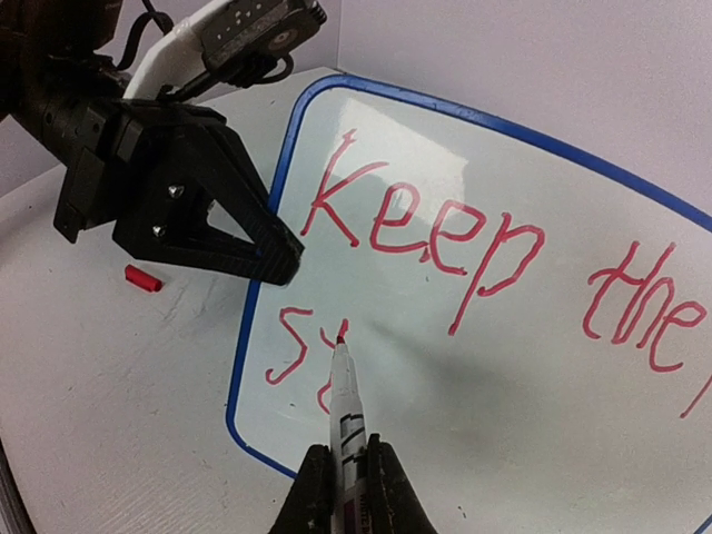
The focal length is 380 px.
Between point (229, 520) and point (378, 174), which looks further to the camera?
point (229, 520)

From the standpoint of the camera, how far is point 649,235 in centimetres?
11.1

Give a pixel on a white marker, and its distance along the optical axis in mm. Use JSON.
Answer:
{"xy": [347, 418], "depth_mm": 99}

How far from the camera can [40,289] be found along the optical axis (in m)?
0.300

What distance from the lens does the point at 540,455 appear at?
0.144 m

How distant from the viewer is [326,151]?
5.90 inches

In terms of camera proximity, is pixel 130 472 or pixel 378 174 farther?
pixel 130 472

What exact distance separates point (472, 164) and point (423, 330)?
6.8 centimetres

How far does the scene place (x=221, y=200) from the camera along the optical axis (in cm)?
15.4

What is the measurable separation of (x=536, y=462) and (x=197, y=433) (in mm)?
212

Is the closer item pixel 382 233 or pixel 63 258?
pixel 382 233

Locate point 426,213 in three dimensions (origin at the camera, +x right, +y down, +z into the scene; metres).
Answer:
(0.030, -0.021, 0.141)

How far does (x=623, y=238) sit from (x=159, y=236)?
191 mm

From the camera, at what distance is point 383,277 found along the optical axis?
154 millimetres

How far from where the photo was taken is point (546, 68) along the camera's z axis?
46.3 cm

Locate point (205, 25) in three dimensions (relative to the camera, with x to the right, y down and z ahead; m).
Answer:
(-0.058, -0.100, 0.127)

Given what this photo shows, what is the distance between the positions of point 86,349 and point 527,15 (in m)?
0.678

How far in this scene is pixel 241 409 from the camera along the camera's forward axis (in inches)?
7.89
